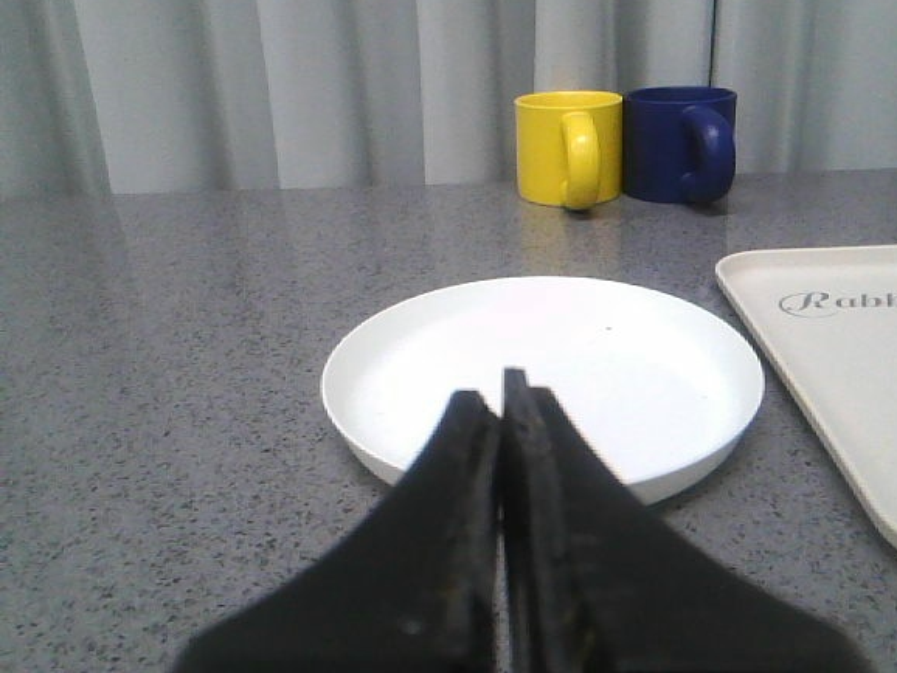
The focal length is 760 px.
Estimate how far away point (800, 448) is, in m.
0.29
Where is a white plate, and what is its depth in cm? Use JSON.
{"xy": [543, 371], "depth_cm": 36.3}
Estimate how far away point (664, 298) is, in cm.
39.0
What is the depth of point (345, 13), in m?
0.66
